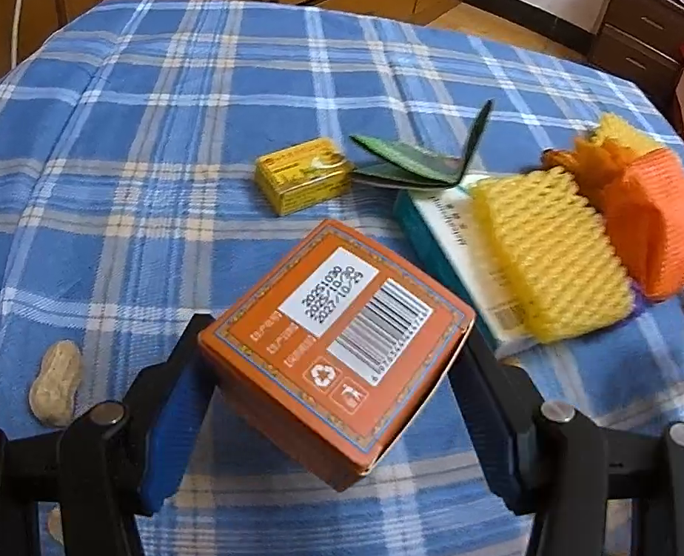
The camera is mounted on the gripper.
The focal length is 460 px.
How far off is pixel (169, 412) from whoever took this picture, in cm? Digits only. 8.3
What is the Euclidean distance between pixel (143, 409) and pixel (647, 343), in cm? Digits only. 22.3
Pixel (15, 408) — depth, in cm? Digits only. 13.1
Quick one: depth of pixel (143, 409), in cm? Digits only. 8.0
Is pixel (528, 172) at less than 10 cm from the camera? No.
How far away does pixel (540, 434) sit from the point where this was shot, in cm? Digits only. 7.6
